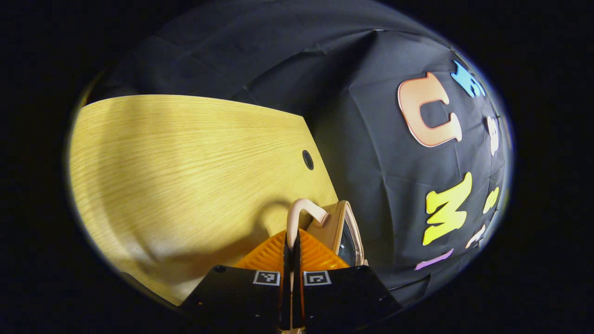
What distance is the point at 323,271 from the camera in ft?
0.201

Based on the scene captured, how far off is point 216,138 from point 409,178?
505 mm

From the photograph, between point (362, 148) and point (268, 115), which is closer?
point (268, 115)

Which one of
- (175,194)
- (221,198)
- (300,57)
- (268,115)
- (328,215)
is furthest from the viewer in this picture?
(300,57)

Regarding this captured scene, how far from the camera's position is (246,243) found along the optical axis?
11.1cm

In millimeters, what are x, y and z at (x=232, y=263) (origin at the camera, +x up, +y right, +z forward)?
(-88, -52, 87)

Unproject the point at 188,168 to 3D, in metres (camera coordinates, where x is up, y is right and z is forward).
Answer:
(0.000, -0.082, 0.090)

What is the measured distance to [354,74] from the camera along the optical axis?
330 mm

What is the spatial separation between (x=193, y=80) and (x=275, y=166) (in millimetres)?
438

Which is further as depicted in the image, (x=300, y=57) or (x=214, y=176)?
(x=300, y=57)

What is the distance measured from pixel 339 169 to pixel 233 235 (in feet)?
1.272

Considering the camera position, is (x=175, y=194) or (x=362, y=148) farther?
(x=362, y=148)

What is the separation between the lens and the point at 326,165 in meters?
0.454

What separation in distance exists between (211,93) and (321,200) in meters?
0.497

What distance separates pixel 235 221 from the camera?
4.42 inches

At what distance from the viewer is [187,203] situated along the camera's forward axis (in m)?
0.080

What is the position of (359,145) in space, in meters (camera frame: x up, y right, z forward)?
(0.076, 0.184, 0.391)

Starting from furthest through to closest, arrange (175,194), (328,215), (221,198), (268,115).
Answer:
(268,115) → (328,215) → (221,198) → (175,194)

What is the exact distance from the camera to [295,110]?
1.448 ft

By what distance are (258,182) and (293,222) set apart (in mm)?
67

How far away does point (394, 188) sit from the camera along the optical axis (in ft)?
1.287

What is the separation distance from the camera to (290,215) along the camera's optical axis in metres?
0.127

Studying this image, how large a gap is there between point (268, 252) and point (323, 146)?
389mm
